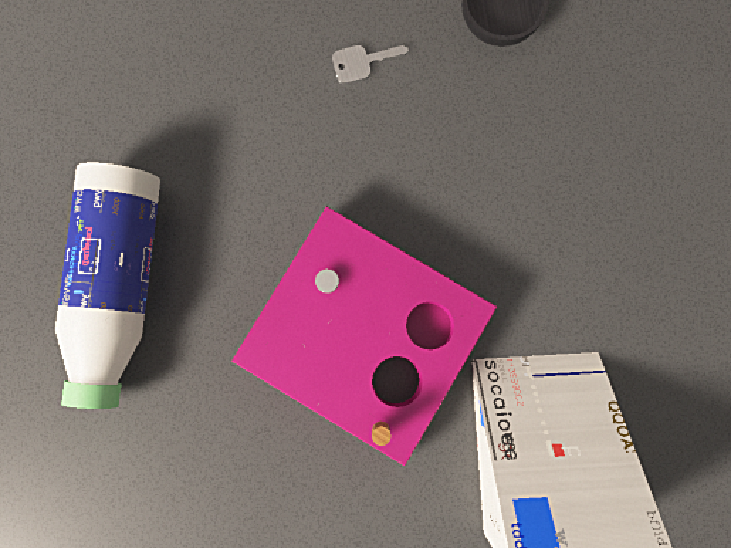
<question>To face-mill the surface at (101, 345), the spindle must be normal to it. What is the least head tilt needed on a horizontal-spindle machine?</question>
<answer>56°</answer>
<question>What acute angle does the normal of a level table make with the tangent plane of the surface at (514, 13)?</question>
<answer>90°</answer>
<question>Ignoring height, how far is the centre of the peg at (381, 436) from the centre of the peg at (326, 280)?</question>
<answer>8.9 cm</answer>
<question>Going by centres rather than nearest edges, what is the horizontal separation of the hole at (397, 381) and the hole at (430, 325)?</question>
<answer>3.7 cm</answer>
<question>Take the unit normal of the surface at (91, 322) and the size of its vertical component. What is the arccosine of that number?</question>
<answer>11°</answer>
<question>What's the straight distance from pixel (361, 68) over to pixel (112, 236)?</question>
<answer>18.2 cm</answer>
